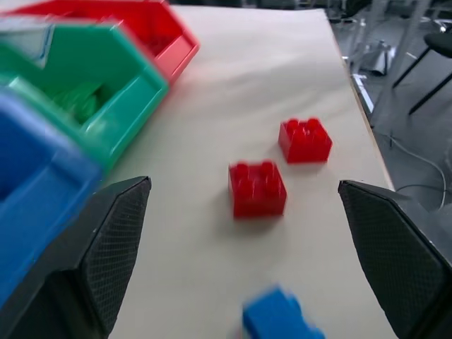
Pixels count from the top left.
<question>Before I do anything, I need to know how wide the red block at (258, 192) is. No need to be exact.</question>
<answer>Approximately 3 cm</answer>
